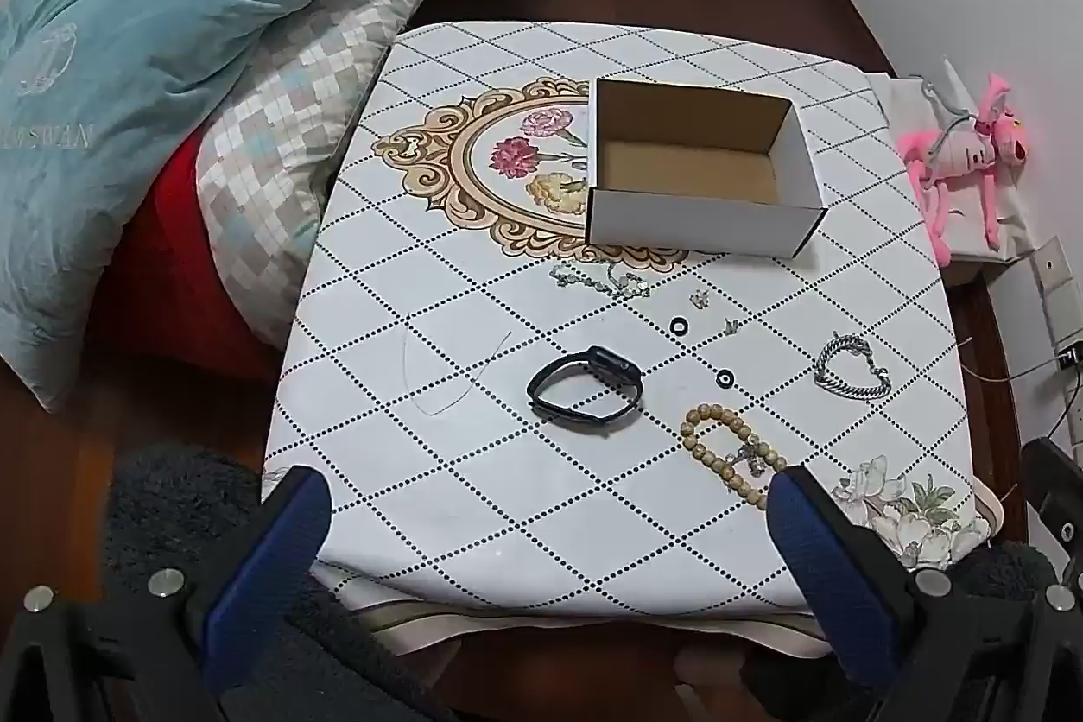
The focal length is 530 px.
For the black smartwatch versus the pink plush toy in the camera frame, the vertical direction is down.
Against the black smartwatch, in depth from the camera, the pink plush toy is farther.
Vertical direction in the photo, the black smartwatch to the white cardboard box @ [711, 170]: up.
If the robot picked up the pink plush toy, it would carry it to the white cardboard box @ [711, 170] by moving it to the left in the frame.
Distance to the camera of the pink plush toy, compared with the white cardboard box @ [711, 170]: farther.
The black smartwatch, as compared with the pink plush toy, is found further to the left in the image.
